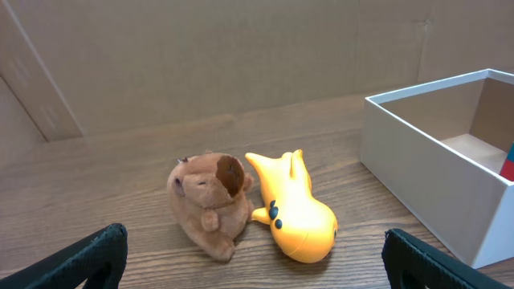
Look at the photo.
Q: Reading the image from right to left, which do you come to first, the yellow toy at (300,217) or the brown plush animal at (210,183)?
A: the yellow toy
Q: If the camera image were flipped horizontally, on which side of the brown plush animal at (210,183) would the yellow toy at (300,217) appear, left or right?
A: left
